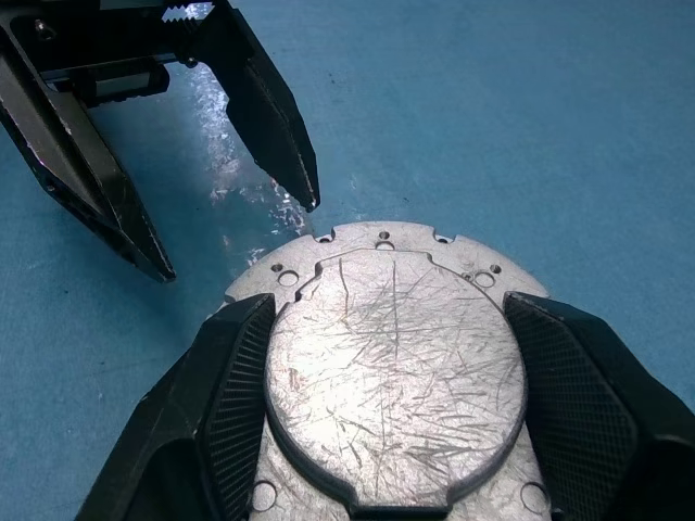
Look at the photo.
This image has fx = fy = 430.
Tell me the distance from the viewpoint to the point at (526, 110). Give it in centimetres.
About 24.9 cm from the camera.
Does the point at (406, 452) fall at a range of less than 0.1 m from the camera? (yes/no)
Yes
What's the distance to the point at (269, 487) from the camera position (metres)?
Maybe 0.077 m.
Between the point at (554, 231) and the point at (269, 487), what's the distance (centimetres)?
17.3 cm or so.
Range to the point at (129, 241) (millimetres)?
Estimated at 105 mm.
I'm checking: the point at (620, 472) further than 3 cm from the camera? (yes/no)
Yes
